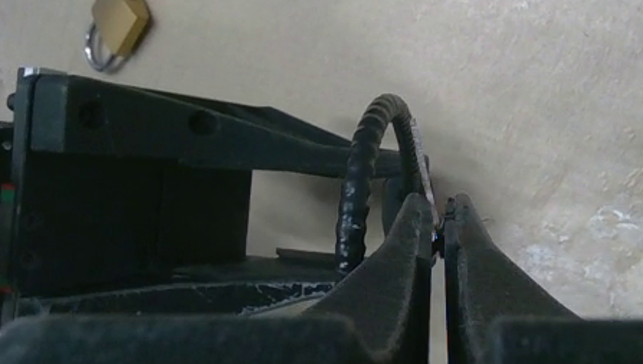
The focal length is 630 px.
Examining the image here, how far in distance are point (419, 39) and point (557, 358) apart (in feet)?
0.760

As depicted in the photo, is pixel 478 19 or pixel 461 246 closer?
pixel 461 246

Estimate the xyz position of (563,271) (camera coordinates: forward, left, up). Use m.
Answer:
(0.221, -0.089, -0.033)

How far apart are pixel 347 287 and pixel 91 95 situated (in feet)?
0.389

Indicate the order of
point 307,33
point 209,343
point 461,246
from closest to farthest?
point 209,343 → point 461,246 → point 307,33

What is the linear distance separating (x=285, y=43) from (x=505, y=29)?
11.4 centimetres

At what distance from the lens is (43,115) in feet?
0.596

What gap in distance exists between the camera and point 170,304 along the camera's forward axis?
0.661 ft

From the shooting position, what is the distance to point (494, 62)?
0.231 m

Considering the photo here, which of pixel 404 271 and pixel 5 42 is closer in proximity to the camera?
pixel 404 271

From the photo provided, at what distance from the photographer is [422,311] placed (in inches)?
3.15

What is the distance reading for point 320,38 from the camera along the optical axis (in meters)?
0.287

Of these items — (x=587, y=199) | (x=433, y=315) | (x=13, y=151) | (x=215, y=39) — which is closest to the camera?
(x=433, y=315)

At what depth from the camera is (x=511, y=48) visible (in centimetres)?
22.5

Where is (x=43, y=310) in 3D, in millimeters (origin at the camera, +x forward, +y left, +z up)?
(185, 72, -34)

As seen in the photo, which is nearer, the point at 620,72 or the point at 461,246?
the point at 461,246

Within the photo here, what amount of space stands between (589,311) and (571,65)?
0.295 ft

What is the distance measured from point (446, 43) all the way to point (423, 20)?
0.049 ft

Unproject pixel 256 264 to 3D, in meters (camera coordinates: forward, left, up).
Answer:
(0.222, 0.020, -0.027)

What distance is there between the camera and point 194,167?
0.209 m

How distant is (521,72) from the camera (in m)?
0.224

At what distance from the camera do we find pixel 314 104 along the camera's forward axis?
11.54 inches

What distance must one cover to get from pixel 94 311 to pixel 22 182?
4.0 cm
